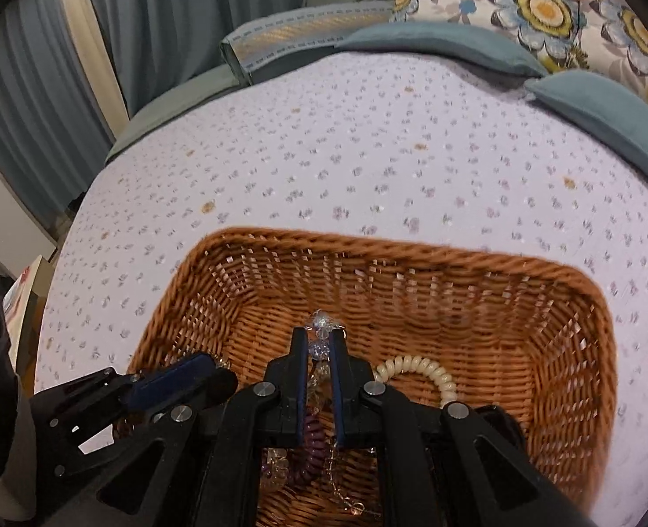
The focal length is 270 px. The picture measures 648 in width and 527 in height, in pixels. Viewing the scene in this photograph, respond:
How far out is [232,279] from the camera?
0.659 ft

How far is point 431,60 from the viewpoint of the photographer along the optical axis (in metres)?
0.471

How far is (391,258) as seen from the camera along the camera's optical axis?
0.492 ft

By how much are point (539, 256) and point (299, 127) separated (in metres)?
0.386

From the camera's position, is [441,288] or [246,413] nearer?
[246,413]

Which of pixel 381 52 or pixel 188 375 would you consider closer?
pixel 188 375

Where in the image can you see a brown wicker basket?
(573, 326)

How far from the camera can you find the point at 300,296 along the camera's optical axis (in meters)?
0.193

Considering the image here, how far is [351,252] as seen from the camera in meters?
0.158

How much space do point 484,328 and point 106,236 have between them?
514 mm

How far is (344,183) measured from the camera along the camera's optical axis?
0.946 feet

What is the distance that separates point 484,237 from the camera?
0.211 m

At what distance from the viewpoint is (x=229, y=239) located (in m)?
0.187

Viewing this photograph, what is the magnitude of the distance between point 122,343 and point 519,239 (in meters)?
0.407

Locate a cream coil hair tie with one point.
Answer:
(424, 368)

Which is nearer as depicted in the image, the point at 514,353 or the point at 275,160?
the point at 514,353

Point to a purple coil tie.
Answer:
[310, 449]

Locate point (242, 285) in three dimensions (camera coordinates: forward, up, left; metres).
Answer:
(0.205, -0.017, 0.064)

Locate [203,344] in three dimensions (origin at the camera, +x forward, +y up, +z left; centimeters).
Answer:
(18.1, -6.0, 8.9)

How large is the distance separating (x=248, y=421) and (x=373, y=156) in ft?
1.031

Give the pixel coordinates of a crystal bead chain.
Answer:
(318, 326)
